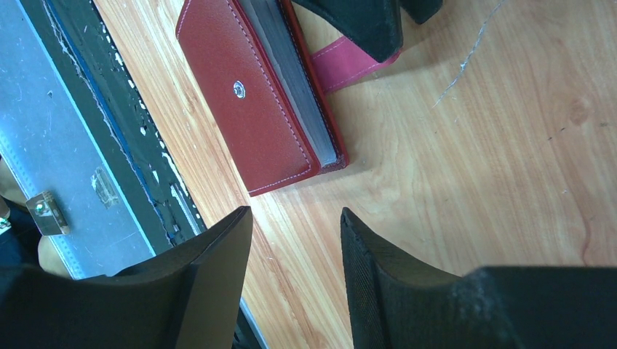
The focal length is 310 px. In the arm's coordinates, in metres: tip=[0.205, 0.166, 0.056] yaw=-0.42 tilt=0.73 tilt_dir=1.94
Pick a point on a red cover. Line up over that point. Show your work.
Red cover: at (273, 154)
Spot straight below the gripper: (335, 183)
Error right in the picture ≈ -0.016 m
Error up in the picture ≈ 0.024 m
Picture right, in the arm's axes = (cos(yaw), sin(yaw)) = (cos(-0.42), sin(-0.42)) = (0.913, -0.408)
Picture up, in the arm's axes = (-sin(yaw), cos(yaw)) = (0.408, 0.913)
Move = error right × picture right + error up × picture up = -0.016 × (0.913, -0.408) + 0.024 × (0.408, 0.913) = (-0.005, 0.028) m
Goal = tip + move = (0.205, 0.166) + (-0.005, 0.028) = (0.200, 0.194) m
Length of the move = √((-0.005)² + 0.028²) = 0.028 m
Lined up already (within 0.02 m)? 0.028 ≥ 0.02, so no
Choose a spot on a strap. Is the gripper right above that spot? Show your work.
Strap: at (343, 63)
Spot straight below the gripper: (335, 183)
Error right in the picture ≈ 0.006 m
Error up in the picture ≈ 0.066 m
Picture right, in the arm's axes = (cos(yaw), sin(yaw)) = (cos(-0.42), sin(-0.42)) = (0.913, -0.408)
Picture up, in the arm's axes = (-sin(yaw), cos(yaw)) = (0.408, 0.913)
Move = error right × picture right + error up × picture up = 0.006 × (0.913, -0.408) + 0.066 × (0.408, 0.913) = (0.032, 0.058) m
Goal = tip + move = (0.205, 0.166) + (0.032, 0.058) = (0.237, 0.224) m
Length of the move = √(0.032² + 0.058²) = 0.066 m
Lined up (within 0.02 m)? 0.066 ≥ 0.02, so no
